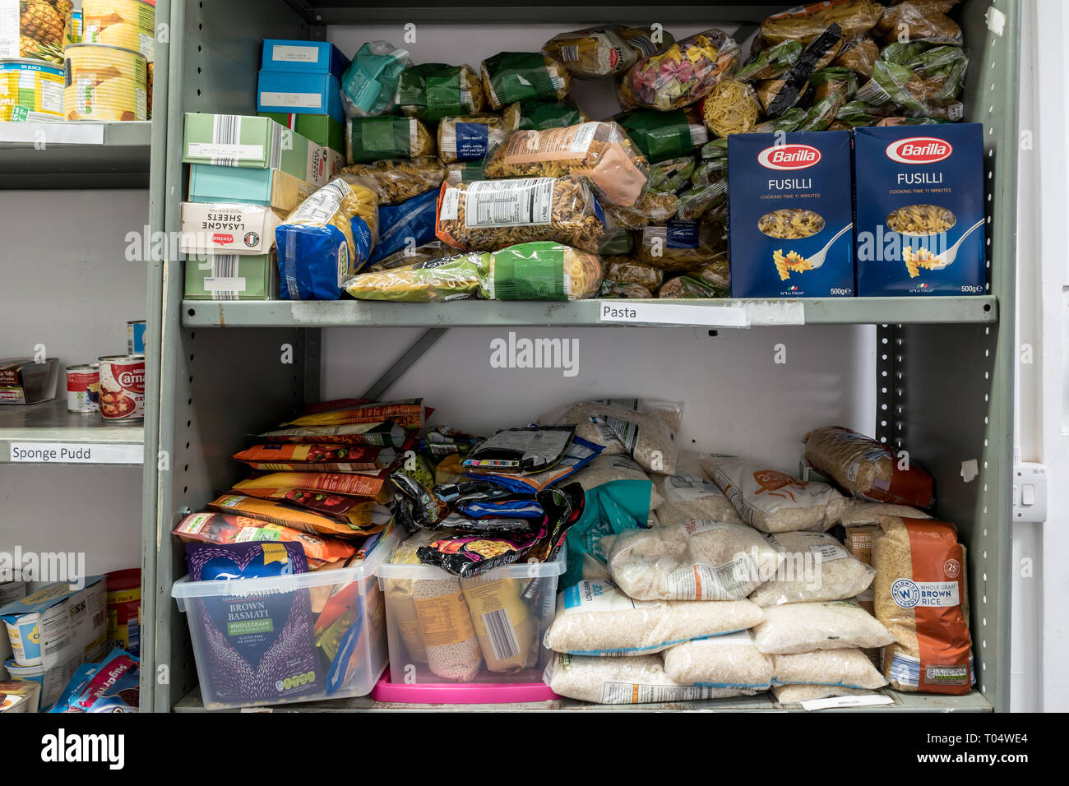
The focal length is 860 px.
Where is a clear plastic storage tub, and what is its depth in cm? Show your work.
Position in the image: (289, 634)
Edges: (195, 651), (383, 617)
Apparent span = √((383 − 195)² + (651 − 617)²) = 191 px
Actual span ≈ 21.8 cm
Distance from the camera = focal length × actual span ÷ apparent span = 860 × 21.8 ÷ 191 = 98.2 cm
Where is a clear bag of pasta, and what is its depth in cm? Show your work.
Position in the image: (576, 159)
Edges: (490, 150), (648, 169)
Apparent span = √((648 − 490)² + (169 − 150)²) = 159 px
Actual span ≈ 19.2 cm
Distance from the camera = focal length × actual span ÷ apparent span = 860 × 19.2 ÷ 159 = 103.8 cm
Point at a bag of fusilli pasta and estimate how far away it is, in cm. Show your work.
Position in the image: (520, 214)
Edges: (438, 214), (601, 214)
Apparent span = 601 − 438 = 163 px
Actual span ≈ 18.5 cm
Distance from the camera = focal length × actual span ÷ apparent span = 860 × 18.5 ÷ 163 = 97.6 cm
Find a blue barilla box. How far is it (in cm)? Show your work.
Position in the image: (920, 209)
Edges: (918, 294), (920, 125)
Apparent span = √((920 − 918)² + (294 − 125)²) = 169 px
Actual span ≈ 19.0 cm
Distance from the camera = focal length × actual span ÷ apparent span = 860 × 19.0 ÷ 169 = 96.7 cm
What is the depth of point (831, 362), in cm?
128.4
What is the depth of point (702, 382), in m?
1.303
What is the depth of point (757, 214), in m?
0.996
